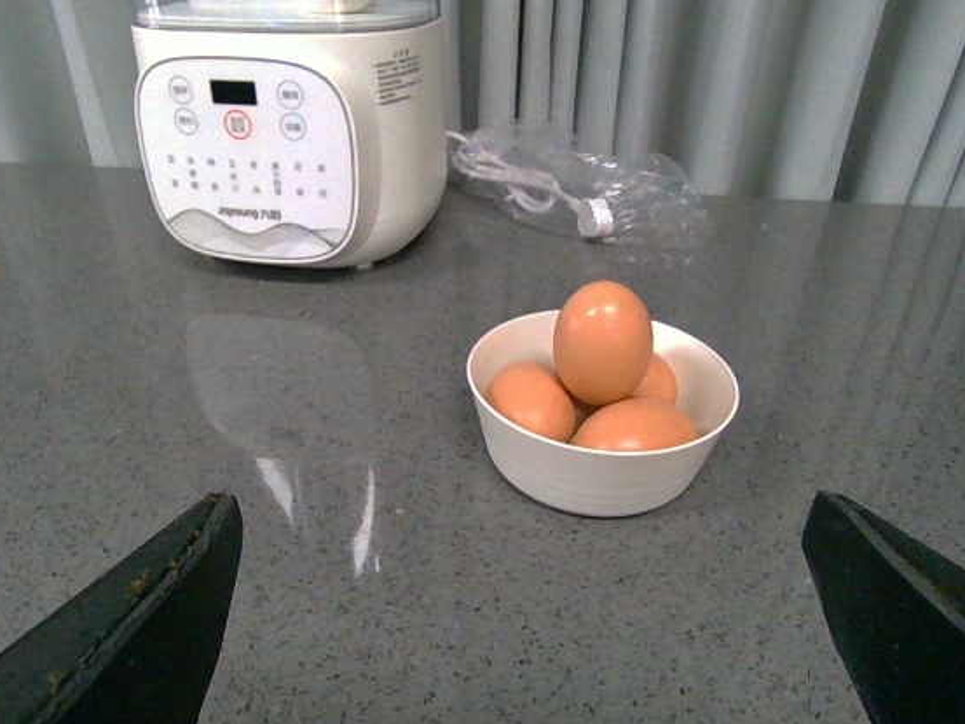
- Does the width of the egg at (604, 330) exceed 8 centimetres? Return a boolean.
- false
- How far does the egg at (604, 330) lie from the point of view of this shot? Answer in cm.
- roughly 28.9 centimetres
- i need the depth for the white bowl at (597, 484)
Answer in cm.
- roughly 27.4 centimetres
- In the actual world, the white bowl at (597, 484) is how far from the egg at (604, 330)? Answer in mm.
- roughly 63 millimetres
